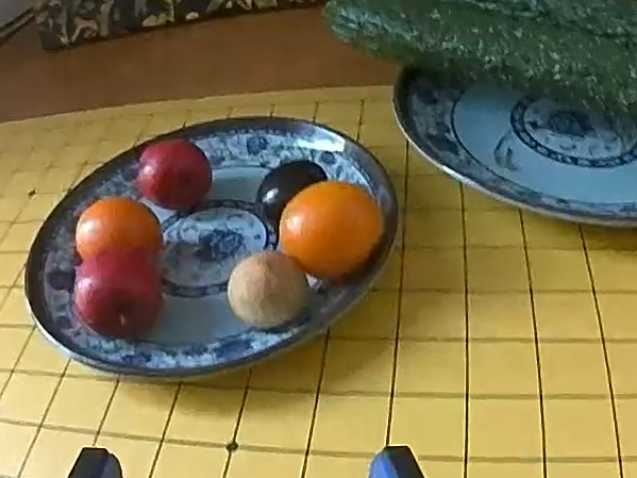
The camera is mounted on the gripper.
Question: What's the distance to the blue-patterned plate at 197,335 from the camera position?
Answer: The blue-patterned plate at 197,335 appears at a camera distance of 9.0 in.

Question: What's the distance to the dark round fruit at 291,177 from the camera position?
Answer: The dark round fruit at 291,177 appears at a camera distance of 9.5 in.

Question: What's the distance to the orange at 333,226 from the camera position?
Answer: The orange at 333,226 appears at a camera distance of 8.3 in.

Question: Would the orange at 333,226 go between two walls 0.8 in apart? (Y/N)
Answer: N

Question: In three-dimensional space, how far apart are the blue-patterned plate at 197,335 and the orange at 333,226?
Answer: In the real scene, the blue-patterned plate at 197,335 and the orange at 333,226 are separated by 2.4 in, point to point.

